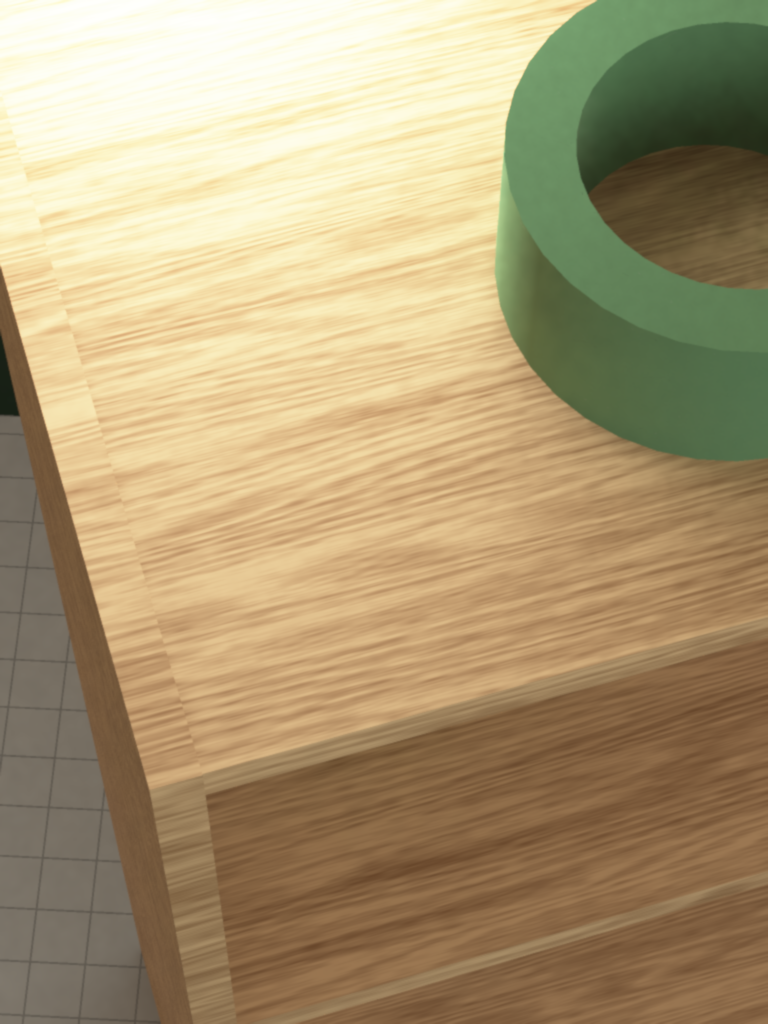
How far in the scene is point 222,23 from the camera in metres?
0.668

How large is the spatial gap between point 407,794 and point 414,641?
0.187 m

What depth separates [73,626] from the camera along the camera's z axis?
889 mm

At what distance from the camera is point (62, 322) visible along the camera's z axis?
0.622 m

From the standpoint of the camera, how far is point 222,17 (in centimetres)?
66.9

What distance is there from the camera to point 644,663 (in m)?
0.588

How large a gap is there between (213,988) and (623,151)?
248 mm

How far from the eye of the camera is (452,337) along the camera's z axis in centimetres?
62.2

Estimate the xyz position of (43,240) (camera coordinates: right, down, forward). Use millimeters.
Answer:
(-84, -67, 634)

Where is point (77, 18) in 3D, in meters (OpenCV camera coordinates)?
(-0.080, -0.129, 0.668)

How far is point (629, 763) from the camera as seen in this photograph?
0.767 m

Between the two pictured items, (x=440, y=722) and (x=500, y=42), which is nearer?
(x=440, y=722)

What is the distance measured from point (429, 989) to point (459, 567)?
1.205 ft

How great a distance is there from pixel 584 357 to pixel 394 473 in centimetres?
5.3

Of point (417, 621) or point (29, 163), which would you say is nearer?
point (417, 621)

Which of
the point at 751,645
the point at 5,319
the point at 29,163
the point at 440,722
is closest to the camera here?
the point at 440,722

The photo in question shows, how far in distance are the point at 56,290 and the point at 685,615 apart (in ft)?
0.567

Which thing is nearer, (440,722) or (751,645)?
(440,722)

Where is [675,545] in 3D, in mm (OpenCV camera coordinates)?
(68, 8, 595)

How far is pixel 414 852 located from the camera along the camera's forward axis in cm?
75.3

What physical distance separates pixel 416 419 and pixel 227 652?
0.247ft

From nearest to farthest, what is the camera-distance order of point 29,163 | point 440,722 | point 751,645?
1. point 440,722
2. point 29,163
3. point 751,645

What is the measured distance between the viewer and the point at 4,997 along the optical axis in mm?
1311
